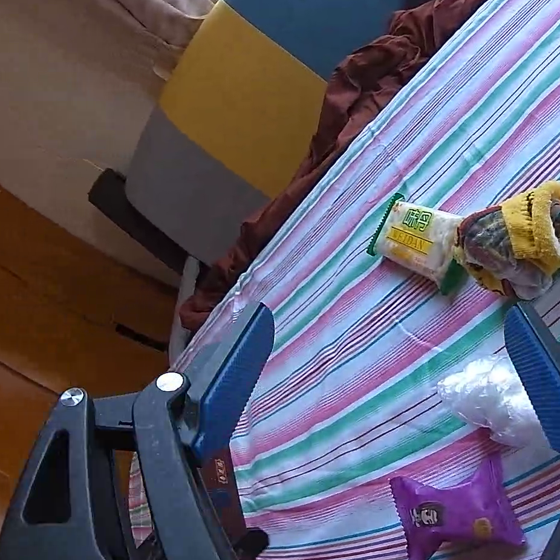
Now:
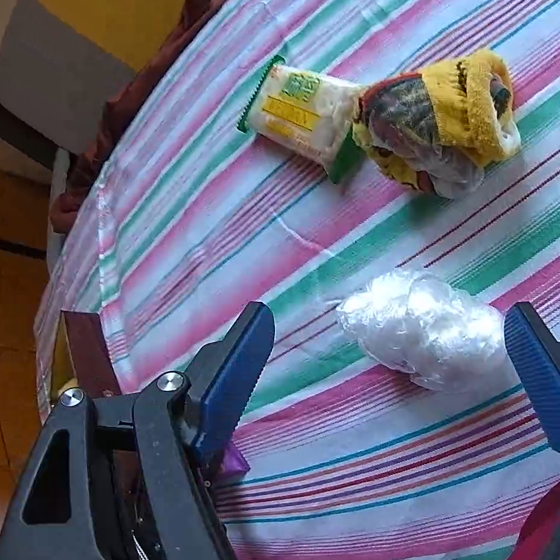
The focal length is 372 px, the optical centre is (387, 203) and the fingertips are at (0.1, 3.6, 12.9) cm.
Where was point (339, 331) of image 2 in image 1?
[441, 407]
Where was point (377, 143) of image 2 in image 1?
[470, 260]
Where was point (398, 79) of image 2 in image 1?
[484, 211]
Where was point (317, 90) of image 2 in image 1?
[430, 222]
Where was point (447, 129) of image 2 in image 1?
[518, 246]
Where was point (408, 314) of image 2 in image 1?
[489, 383]
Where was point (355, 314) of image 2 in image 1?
[450, 386]
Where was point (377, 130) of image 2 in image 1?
[469, 251]
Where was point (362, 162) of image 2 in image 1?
[466, 278]
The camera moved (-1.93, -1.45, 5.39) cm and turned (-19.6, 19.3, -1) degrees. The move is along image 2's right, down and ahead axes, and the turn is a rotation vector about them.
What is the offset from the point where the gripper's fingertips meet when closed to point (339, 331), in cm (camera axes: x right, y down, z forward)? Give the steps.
In image 1: (441, 407)
Lens distortion: too large to triangulate
Depth by eye ~ 18.6 cm
Right of the camera ~ -2.5 cm
Down from the camera ~ 6.7 cm
From the fingertips = (right, down, depth) - fingertips = (-2.5, 6.7, 18.6) - (0.1, 3.6, 12.9) = (-2.6, 3.1, 5.7) cm
Is that point where the fingertips would close? no
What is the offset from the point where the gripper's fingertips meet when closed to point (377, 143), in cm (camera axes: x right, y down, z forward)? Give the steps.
In image 1: (470, 260)
Lens distortion: too large to triangulate
Depth by eye ~ 15.4 cm
Right of the camera = (x - centre x) * depth / focal length = (377 - 387) * 15.4 / 372 = -0.4 cm
Down from the camera = (y - centre y) * depth / focal length = (143 - 203) * 15.4 / 372 = -2.5 cm
From the fingertips = (right, down, depth) - fingertips = (-0.4, -2.5, 15.4) - (0.1, 3.6, 12.9) = (-0.5, -6.1, 2.5) cm
Is that point where the fingertips would close? no
